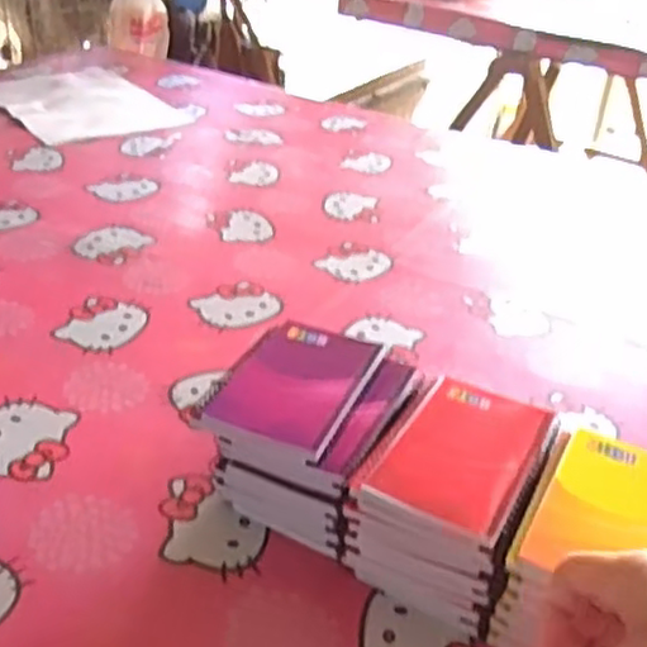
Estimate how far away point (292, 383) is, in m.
0.56
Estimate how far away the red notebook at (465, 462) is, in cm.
51.1
